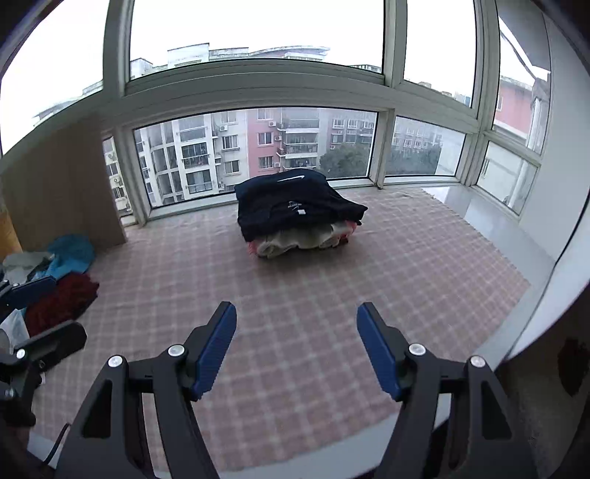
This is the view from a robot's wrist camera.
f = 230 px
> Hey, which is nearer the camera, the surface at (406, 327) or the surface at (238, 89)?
surface at (406, 327)
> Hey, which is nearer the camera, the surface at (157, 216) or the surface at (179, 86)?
surface at (179, 86)
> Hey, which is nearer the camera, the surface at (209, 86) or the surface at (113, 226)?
surface at (209, 86)
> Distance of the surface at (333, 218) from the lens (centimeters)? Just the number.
53.1
